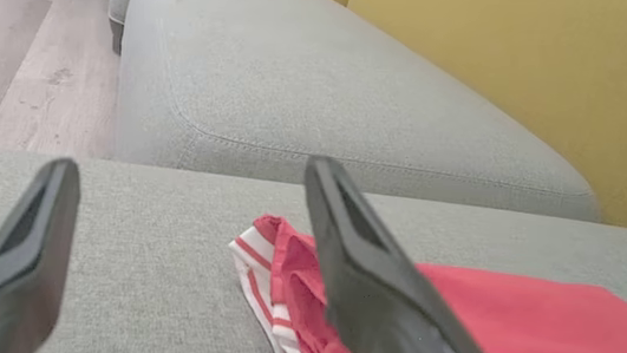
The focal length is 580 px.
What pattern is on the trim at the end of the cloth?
The trim has stripes running along it.
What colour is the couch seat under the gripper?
Light grey
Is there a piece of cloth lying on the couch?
Yes, a piece of cloth is lying on the couch.
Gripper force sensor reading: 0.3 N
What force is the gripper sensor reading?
0.3 N
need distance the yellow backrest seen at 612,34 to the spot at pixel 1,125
around 1.075 m
